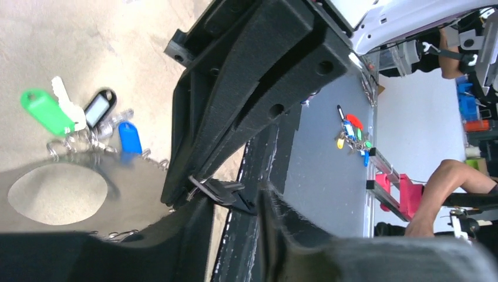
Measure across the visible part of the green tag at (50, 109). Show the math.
True size ~ 2.3 cm
Edge pixels: (39, 121), (57, 103)
Size in pixels = sqrt((57 - 39)**2 + (121 - 103)**2) = 25 px
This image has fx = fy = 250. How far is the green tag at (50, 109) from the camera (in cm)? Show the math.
Distance from the camera = focal length * true size / size in pixels = 250 * 2.3 / 25 = 23.0 cm
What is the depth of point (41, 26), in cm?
24.1
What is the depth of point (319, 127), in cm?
61.0
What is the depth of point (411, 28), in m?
0.348
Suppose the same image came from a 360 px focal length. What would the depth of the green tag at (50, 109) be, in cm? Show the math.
Distance from the camera = focal length * true size / size in pixels = 360 * 2.3 / 25 = 33.1 cm
